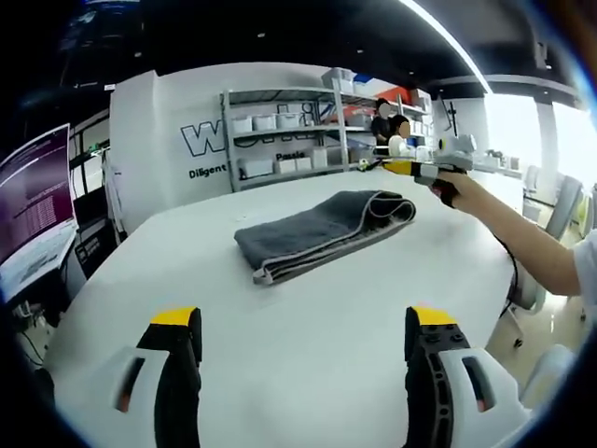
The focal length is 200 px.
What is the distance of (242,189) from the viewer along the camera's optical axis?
2.456 meters

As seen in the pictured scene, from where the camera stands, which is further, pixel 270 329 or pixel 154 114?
pixel 154 114

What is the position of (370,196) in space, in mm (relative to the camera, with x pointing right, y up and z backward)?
(125, 50, -344)

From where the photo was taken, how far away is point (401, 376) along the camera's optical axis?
0.342ft

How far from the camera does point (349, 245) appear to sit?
30.6 cm

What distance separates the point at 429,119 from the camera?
379.6 cm

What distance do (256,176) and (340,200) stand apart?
218.7 centimetres

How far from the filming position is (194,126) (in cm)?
218.7

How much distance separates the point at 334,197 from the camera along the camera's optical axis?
41.7 cm

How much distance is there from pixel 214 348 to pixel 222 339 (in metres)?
0.015

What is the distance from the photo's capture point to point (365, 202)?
0.342m

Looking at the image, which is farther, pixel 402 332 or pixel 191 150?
pixel 191 150

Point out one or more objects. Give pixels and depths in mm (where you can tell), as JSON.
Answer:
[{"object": "folded grey towel", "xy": [322, 230], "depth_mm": 342}, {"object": "white table", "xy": [280, 355], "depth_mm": 146}, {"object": "lit monitor", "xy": [33, 215]}]

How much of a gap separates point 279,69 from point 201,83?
1249 millimetres

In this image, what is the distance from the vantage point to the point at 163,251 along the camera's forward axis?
39.3 centimetres

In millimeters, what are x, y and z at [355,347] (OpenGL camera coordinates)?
(47, -108, -144)

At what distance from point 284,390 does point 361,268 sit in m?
0.190

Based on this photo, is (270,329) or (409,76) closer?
(270,329)
